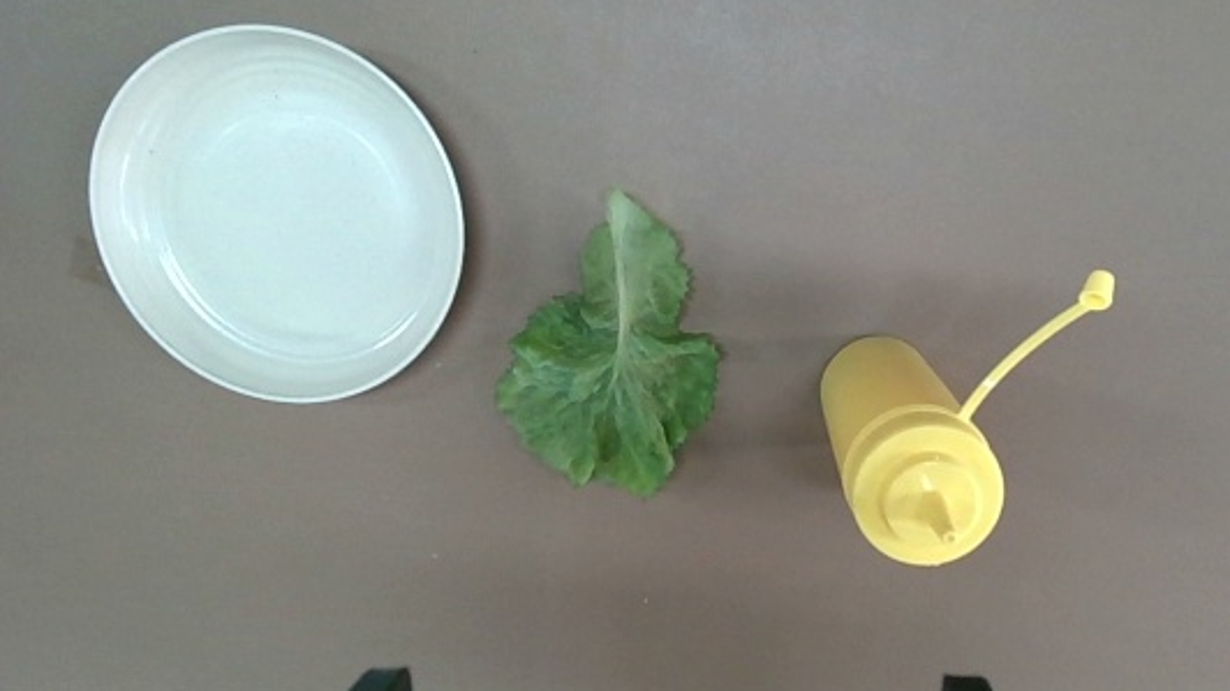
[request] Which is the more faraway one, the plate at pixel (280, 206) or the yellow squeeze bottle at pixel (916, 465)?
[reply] the plate
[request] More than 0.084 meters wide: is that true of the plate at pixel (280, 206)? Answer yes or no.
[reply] yes
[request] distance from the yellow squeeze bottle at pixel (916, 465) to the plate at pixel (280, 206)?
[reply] 37 centimeters
